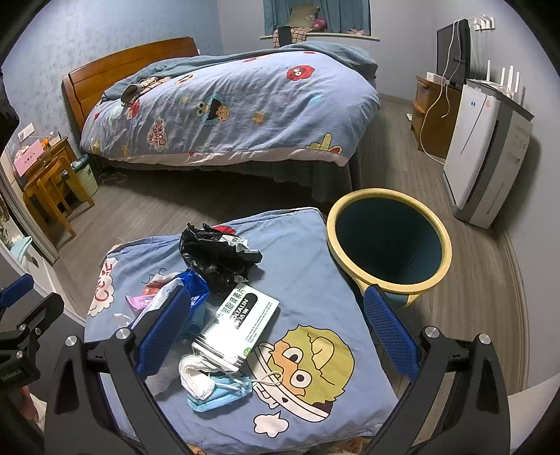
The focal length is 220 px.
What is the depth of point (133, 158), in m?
0.923
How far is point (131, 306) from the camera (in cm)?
28.2
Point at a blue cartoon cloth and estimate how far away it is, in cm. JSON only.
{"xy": [302, 100], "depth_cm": 45.3}
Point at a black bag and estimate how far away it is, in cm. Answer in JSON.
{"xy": [222, 261], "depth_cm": 33.1}
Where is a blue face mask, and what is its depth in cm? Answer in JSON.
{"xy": [228, 391], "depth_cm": 20.8}
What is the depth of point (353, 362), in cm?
24.3
